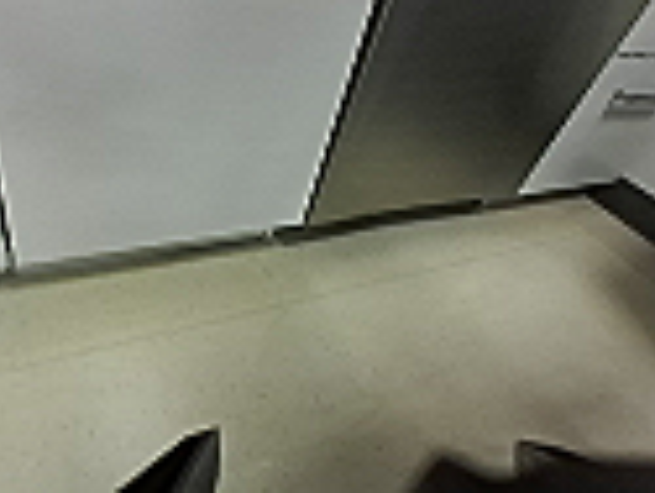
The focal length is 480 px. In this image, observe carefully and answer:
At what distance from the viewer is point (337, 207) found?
2.989 feet

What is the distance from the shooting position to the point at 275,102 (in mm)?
676

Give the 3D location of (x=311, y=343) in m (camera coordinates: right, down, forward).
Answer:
(-0.028, 0.166, 0.816)

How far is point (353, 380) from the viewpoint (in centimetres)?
78.3

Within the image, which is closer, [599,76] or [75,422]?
[75,422]

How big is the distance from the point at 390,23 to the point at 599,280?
2.972ft

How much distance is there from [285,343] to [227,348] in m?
0.100

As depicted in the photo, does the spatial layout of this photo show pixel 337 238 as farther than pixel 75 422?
Yes

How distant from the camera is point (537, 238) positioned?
1.308 metres

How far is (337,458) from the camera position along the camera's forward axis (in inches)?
26.40

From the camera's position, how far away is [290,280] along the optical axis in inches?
36.18

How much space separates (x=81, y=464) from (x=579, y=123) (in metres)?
1.214

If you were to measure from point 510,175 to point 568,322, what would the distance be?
355 mm

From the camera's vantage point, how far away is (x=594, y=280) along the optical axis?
123.0cm

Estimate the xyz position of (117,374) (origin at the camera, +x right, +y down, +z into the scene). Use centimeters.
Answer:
(-30.4, 18.6, 66.7)

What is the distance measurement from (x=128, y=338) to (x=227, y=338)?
0.155 m

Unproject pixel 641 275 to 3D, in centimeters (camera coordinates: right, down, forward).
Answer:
(81.5, 7.5, 131.2)

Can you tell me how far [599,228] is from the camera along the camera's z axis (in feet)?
4.776

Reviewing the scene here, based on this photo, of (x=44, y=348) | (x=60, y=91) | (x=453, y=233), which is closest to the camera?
(x=60, y=91)

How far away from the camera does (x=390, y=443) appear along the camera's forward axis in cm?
71.6

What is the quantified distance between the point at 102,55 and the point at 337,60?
0.317m

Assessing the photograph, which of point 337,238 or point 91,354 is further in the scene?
point 337,238

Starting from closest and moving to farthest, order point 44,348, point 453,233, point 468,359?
1. point 44,348
2. point 468,359
3. point 453,233
